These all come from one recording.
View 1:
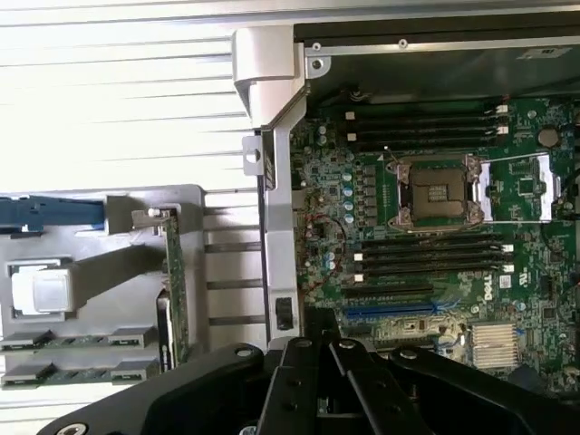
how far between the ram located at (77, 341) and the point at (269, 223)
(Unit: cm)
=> Around 28.8 centimeters
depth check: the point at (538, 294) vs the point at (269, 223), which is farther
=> The point at (538, 294)
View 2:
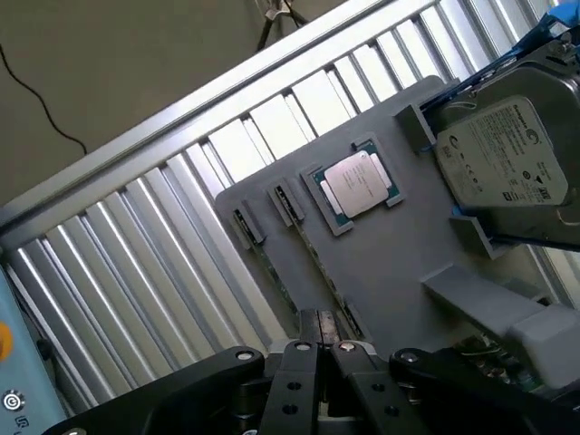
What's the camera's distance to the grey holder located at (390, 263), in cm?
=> Around 29.2 centimeters
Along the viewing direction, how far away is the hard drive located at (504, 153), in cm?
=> Around 19.9 centimeters
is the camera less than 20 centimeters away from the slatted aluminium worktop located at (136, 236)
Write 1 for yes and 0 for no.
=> 0
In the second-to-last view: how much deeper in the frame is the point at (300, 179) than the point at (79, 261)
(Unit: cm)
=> Around 10.0 centimeters
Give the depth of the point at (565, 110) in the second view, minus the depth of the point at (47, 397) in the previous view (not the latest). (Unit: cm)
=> -23.8 centimeters
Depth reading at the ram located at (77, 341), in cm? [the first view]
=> Around 36.8 centimeters
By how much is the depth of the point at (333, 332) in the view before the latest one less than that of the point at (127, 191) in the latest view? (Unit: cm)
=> 17.2 centimeters
